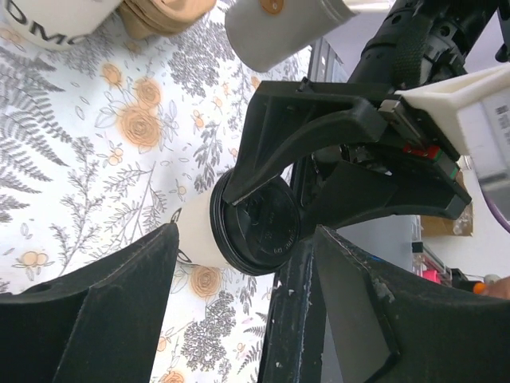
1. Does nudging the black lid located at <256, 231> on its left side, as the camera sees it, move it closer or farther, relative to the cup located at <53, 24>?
farther
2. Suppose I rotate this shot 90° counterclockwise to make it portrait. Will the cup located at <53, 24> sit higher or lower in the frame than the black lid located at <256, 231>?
lower
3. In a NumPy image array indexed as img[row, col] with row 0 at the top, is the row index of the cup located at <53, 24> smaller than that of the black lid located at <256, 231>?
yes
